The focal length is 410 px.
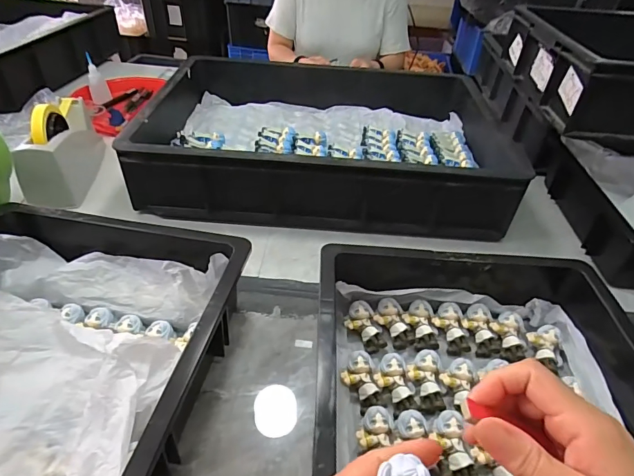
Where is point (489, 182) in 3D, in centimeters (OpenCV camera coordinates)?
(23.4, -7.6, 55.6)

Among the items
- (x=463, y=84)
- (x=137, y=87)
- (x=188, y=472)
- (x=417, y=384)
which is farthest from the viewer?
(x=137, y=87)

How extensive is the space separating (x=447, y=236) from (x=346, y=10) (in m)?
0.832

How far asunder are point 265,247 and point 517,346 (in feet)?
1.137

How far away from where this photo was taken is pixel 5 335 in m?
0.399

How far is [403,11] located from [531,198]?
2.370 ft

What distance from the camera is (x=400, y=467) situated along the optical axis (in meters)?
0.227

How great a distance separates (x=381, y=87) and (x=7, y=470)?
2.746 ft

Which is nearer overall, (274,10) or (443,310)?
(443,310)

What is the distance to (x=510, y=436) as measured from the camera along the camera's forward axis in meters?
0.218

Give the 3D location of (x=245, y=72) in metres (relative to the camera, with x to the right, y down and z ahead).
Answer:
(-0.150, -0.349, 0.862)

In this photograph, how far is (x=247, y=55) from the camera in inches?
88.13

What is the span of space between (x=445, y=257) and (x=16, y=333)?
455 millimetres

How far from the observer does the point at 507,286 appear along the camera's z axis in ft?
1.749

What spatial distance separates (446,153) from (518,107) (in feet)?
0.866

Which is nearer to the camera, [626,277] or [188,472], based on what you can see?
[188,472]

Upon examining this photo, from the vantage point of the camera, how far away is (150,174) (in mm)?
582

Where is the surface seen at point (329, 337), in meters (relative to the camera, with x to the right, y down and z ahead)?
(0.011, 0.090, 0.368)

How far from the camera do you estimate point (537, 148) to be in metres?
0.780

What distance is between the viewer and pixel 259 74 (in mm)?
864

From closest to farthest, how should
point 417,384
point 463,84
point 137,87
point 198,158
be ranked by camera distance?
point 417,384
point 198,158
point 463,84
point 137,87

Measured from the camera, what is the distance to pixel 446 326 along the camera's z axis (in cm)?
47.6
